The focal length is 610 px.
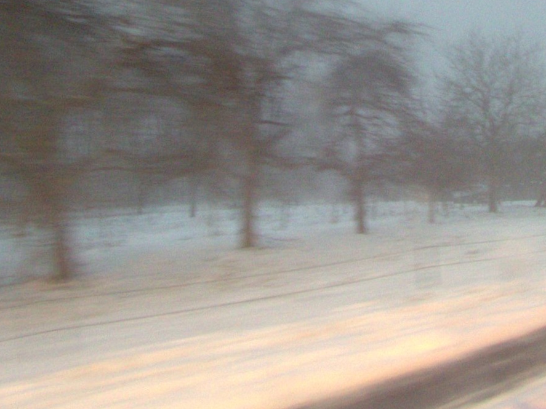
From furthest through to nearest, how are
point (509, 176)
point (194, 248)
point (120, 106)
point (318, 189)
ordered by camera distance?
point (509, 176) → point (194, 248) → point (318, 189) → point (120, 106)

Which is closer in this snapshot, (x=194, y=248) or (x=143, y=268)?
(x=143, y=268)

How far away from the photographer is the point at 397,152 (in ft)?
59.6

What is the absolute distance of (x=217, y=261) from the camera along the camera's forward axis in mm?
12417

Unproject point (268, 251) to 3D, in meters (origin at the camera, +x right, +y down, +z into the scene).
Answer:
(-0.05, 1.00, 13.72)

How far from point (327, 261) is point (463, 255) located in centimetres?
256

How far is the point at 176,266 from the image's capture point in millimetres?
12164

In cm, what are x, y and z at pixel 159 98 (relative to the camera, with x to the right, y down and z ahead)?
(-208, -192, 1160)

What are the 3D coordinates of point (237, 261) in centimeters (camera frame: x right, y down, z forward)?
(-65, 107, 1220)

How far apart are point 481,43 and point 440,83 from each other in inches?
136

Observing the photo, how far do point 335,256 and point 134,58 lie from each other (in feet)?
17.5

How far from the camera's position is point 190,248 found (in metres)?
15.9

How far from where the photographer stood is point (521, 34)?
28.3 m

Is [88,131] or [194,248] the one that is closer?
[88,131]

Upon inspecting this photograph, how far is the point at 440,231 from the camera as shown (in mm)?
18149

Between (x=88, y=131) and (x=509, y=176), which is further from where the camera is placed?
(x=509, y=176)

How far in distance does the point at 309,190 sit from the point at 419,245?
5.26 meters

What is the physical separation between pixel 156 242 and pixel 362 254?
841 cm

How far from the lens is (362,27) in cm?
1190

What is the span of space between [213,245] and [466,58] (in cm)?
1857

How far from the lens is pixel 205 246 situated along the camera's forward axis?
53.3 feet

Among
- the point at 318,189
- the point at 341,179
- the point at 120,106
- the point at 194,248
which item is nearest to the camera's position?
the point at 120,106

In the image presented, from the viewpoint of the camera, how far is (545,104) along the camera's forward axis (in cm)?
2675
